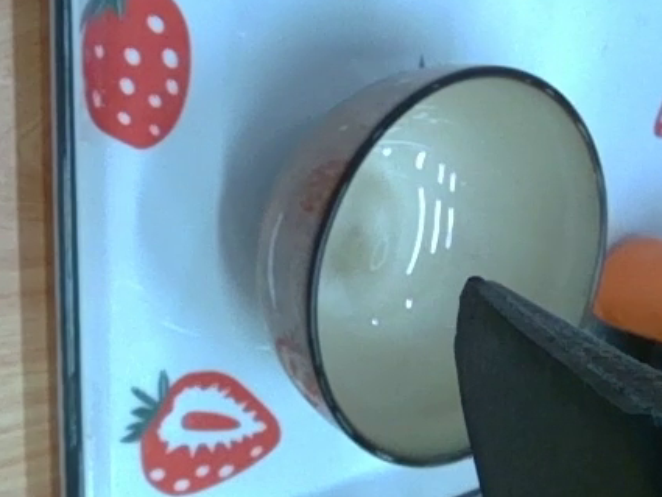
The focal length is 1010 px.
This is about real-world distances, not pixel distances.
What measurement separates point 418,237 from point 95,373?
0.411ft

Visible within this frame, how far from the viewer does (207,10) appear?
0.318m

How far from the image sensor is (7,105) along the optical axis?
11.27 inches

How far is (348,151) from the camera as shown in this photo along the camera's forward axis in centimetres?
29.2

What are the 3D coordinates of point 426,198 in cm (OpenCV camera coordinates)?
(3.2, -1.8, 36.7)

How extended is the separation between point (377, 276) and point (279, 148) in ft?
0.192

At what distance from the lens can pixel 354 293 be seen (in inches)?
14.18

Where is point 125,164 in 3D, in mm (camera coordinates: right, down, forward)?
(-65, -27, 313)

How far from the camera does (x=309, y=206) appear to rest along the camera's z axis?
0.296m

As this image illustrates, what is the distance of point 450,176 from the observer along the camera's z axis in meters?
0.365

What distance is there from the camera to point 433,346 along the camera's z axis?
373 mm

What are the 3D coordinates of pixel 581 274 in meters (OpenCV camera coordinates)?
(0.085, 0.008, 0.372)

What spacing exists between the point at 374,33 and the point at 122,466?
17.6 cm

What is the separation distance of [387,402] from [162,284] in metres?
0.083

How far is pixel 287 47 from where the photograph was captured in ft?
1.123

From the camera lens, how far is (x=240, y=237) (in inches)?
13.81

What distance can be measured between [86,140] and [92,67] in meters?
0.022
